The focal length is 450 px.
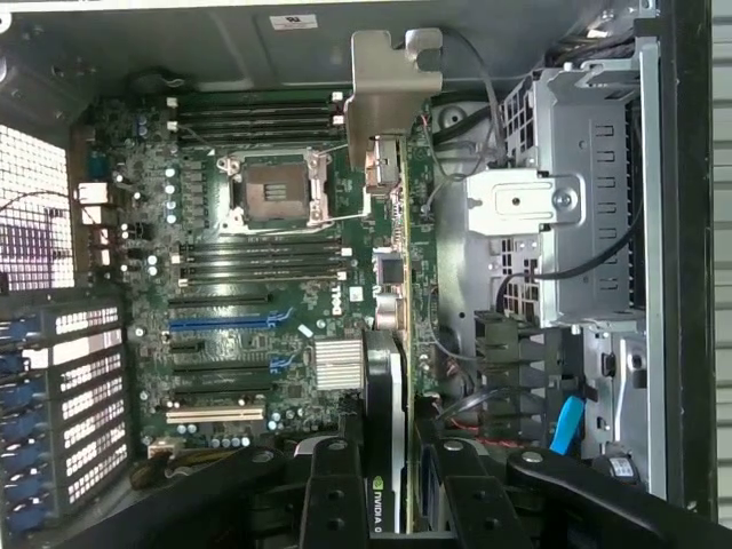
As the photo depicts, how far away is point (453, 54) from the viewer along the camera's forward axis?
1.148 feet

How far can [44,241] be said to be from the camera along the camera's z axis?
13.19 inches

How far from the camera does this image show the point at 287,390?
41.4 cm

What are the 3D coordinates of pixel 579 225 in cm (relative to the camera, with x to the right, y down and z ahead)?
(16.0, -4.1, 33.5)

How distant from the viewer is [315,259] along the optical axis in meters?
0.407

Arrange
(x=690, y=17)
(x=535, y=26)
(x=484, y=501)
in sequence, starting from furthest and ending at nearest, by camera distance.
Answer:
1. (x=535, y=26)
2. (x=690, y=17)
3. (x=484, y=501)

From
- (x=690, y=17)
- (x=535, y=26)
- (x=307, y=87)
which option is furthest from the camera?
(x=307, y=87)

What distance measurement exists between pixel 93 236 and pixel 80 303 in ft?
0.242

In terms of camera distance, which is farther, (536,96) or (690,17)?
(536,96)

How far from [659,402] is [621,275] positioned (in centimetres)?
10.2

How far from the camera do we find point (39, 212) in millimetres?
331

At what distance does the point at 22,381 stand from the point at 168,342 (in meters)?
0.125

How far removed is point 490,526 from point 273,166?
373 mm

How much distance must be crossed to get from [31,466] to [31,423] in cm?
3.0

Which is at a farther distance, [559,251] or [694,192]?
[559,251]

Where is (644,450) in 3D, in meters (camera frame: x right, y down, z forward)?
(0.190, 0.116, 0.303)

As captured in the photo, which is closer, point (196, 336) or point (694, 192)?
point (694, 192)

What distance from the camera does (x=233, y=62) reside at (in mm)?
354

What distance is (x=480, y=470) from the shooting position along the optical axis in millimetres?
97

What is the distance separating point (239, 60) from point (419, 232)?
206 mm

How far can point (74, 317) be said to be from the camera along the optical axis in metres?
0.332

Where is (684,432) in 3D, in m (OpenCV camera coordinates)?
(0.197, 0.094, 0.275)

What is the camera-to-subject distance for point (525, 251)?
365 millimetres
